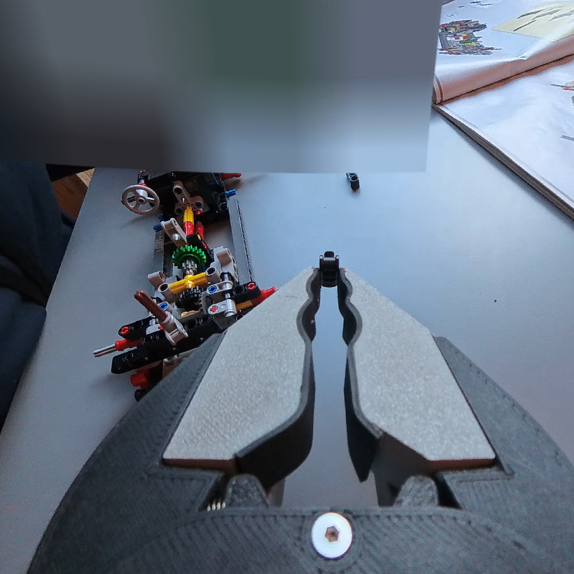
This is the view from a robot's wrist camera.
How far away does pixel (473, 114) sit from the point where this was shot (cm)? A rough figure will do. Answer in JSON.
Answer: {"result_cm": 30}
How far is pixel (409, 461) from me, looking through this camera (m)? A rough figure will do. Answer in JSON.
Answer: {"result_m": 0.06}
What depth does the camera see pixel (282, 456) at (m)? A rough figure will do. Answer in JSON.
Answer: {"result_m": 0.07}
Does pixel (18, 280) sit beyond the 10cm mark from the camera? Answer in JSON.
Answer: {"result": true}
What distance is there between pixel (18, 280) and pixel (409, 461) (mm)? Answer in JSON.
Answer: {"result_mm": 315}
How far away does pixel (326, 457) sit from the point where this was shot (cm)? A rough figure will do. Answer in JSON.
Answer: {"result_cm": 16}
